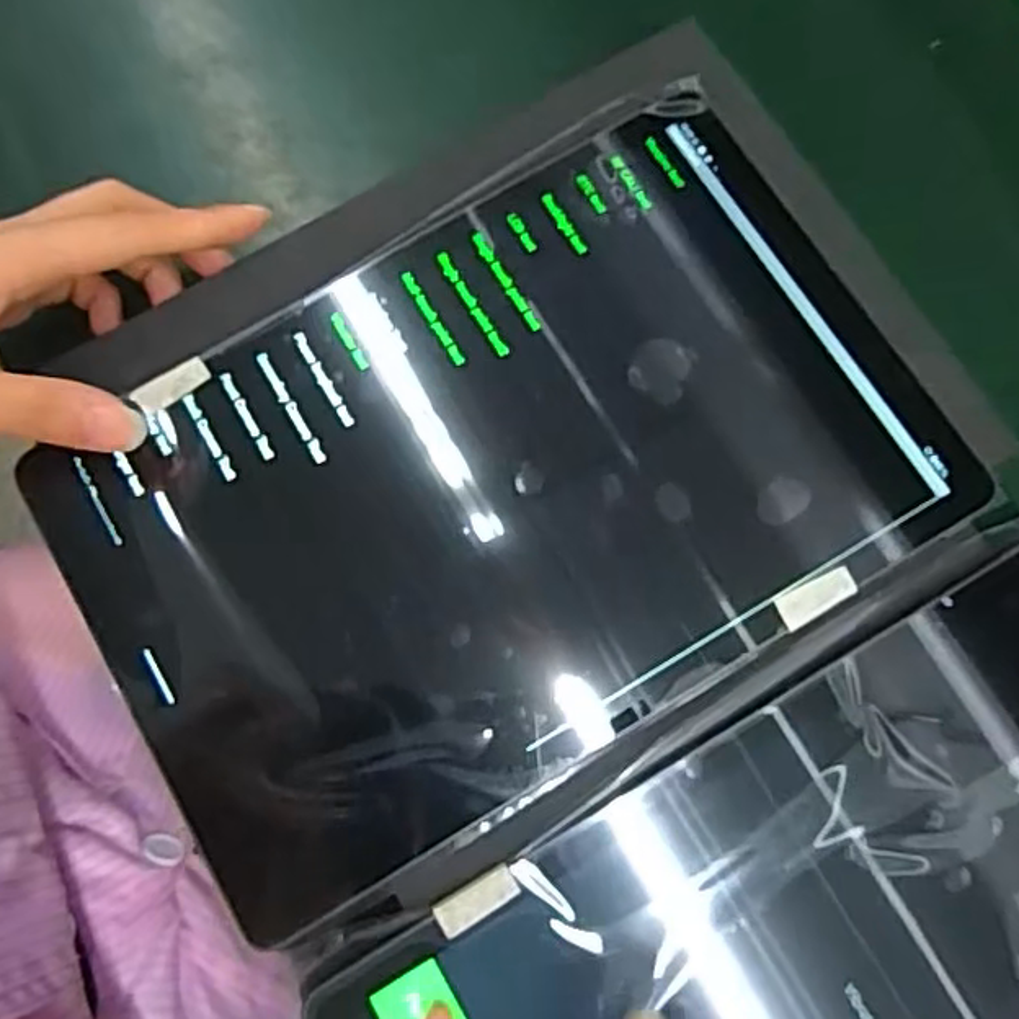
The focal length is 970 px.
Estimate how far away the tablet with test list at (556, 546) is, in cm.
29.3
